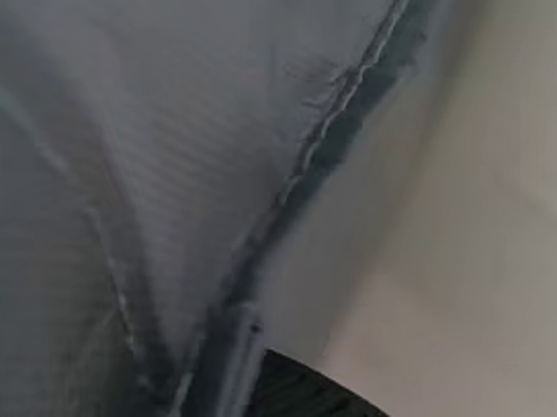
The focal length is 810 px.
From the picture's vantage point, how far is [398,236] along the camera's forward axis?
270 millimetres

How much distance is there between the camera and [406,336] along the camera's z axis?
0.249 meters

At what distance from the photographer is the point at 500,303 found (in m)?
0.232

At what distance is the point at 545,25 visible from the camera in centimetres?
27.0

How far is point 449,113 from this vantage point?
28.0 centimetres

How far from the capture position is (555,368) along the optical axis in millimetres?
213

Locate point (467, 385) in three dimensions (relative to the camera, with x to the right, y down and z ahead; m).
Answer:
(0.054, 0.050, 0.227)

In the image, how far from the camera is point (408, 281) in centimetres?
25.8

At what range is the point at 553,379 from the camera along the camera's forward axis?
0.212 meters

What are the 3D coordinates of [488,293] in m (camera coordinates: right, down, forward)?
(0.061, 0.025, 0.237)

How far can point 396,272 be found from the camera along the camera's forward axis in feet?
0.864
